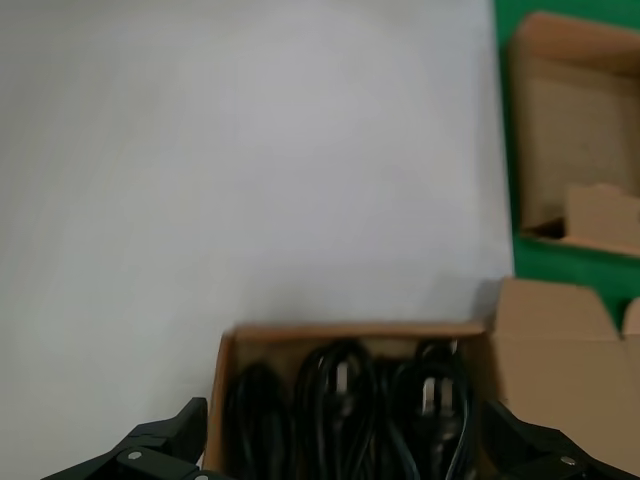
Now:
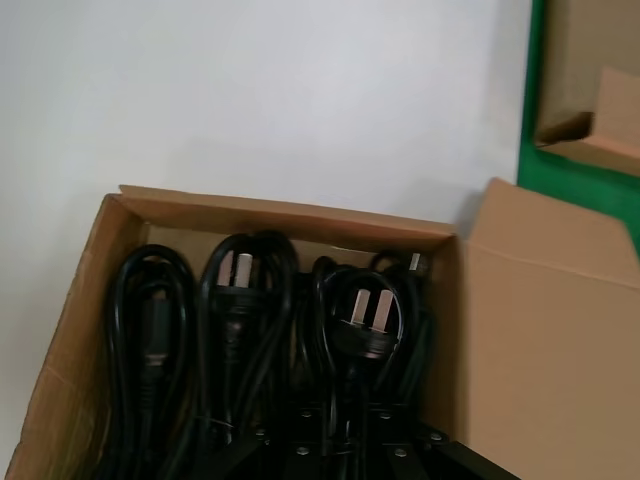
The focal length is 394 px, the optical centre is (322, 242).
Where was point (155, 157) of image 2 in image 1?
[236, 311]
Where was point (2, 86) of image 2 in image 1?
[108, 268]
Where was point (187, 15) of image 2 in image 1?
[244, 190]
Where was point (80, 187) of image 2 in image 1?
[180, 344]
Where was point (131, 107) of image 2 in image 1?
[211, 272]
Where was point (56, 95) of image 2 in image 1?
[150, 269]
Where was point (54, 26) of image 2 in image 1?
[142, 212]
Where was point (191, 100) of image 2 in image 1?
[257, 260]
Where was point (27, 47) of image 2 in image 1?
[123, 233]
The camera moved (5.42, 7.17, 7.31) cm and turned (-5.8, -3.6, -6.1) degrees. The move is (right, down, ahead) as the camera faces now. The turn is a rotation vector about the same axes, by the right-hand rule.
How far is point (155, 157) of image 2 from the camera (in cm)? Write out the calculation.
Same point in image 1: (236, 311)
Lens distortion: small
Without the rotation = (236, 311) rotated by (5.8, 3.6, 6.1) degrees = (258, 262)
Shift in y = 262 - 157 = 105 px
Pixels from centre = 262 - 242 = 20 px
Depth = (focal length · move down - pixels from centre · move ahead) / shift = (394 · 7.17 - 20 · 7.31) / 105 = (2824.98 - 146.2) / 105 = 2678.78 / 105 = 25.5 cm
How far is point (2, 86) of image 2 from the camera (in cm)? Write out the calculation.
Same point in image 1: (108, 268)
Lens distortion: small
Without the rotation = (108, 268) rotated by (5.8, 3.6, 6.1) degrees = (139, 207)
Shift in x = 139 - 2 = 137 px
Pixels from centre = 139 - 322 = -183 px
Depth = (focal length · move right - pixels from centre · move ahead) / shift = (394 · 5.42 - (-183) · 7.31) / 137 = (2135.48 - (-1337.73)) / 137 = 3473.21 / 137 = 25.4 cm
